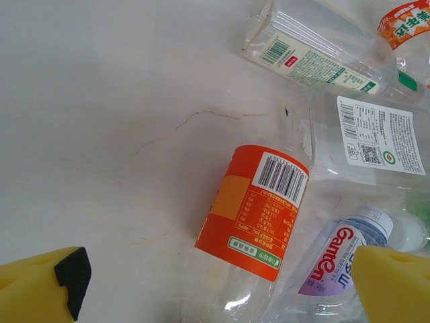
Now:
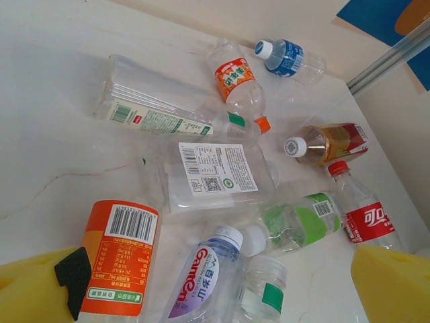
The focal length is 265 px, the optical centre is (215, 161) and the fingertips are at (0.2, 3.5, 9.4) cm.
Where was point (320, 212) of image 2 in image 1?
out of view
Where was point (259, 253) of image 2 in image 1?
[409, 251]
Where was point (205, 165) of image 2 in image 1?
[364, 129]
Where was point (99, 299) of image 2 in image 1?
[241, 252]
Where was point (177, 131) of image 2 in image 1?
[332, 83]
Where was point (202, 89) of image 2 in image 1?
[372, 35]
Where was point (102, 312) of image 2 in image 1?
[242, 266]
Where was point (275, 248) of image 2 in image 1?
[424, 251]
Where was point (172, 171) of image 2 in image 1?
[326, 128]
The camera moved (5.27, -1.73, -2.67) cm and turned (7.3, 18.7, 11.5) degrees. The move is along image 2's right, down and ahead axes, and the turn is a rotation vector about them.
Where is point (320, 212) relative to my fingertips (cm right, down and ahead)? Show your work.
Same point in image 1: out of view, so can't triangulate
Depth ≈ 32.0 cm
Right of the camera = (x - centre x) * depth / focal length = (320 - 215) * 32.0 / 265 = 12.7 cm
Down from the camera = (y - centre y) * depth / focal length = (212 - 161) * 32.0 / 265 = 6.2 cm
Offset = (right, down, depth) - fingertips = (12.7, 6.2, 32.0) - (0.2, 3.5, 9.4) = (12.5, 2.7, 22.6) cm
Would closing now pinch that exact spot? no
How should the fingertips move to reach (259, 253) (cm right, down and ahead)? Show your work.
Same point in image 1: (409, 251)
Lens distortion: small
Corrected for the turn = (409, 251) rotated by (-7.3, -18.7, -11.5) degrees = (318, 244)
Disparity in x = 318 - 259 = 59 px
Pixels from centre = 318 - 215 = 103 px
Depth = (focal length * move right - pixels from centre * move ahead) / disparity = (265 * 5.27 - 103 * (-2.67)) / 59 = (1396.55 - (-275.01)) / 59 = 1671.56 / 59 = 28.3 cm
Right of the camera = (x - centre x) * depth / focal length = (259 - 215) * 28.3 / 265 = 4.7 cm
Down from the camera = (y - centre y) * depth / focal length = (253 - 161) * 28.3 / 265 = 9.8 cm
Offset = (right, down, depth) - fingertips = (4.7, 9.8, 28.3) - (0.2, 3.5, 9.4) = (4.5, 6.3, 18.9) cm
Would closing now pinch that exact spot? no
